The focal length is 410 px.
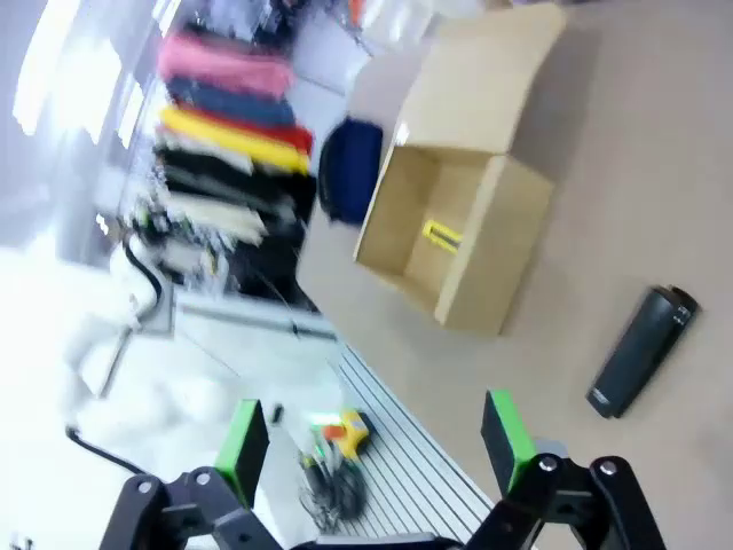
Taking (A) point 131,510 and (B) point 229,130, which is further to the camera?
(B) point 229,130

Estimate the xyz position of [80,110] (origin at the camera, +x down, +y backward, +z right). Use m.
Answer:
(-1.828, -3.354, -3.020)

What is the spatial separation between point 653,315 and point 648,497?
15.4 cm

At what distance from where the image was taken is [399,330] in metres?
0.630

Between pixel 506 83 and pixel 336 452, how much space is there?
832 mm

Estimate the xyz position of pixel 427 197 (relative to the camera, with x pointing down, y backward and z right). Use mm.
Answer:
(-132, -620, 92)

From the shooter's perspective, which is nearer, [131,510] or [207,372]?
[131,510]

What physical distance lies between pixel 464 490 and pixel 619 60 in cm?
64.5

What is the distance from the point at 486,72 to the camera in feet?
1.393

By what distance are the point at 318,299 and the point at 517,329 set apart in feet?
1.852

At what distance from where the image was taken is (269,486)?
111.4 centimetres

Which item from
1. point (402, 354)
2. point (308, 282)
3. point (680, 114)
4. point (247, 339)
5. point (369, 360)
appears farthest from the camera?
point (247, 339)

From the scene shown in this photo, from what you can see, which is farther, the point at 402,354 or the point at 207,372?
the point at 207,372

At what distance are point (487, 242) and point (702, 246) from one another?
20.8cm

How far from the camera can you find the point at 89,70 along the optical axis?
3.162 meters

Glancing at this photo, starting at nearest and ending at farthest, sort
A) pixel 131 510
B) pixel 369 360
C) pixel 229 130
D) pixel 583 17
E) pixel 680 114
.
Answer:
pixel 131 510 → pixel 680 114 → pixel 583 17 → pixel 369 360 → pixel 229 130

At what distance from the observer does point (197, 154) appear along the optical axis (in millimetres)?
1760

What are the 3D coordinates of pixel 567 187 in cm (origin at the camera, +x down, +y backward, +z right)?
(-10.3, -39.7, 21.2)

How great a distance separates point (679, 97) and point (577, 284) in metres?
0.215

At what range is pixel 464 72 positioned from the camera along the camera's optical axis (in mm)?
459

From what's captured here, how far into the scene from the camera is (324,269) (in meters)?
0.925

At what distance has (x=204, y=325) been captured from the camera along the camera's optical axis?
115.4 cm

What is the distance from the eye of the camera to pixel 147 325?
1042mm
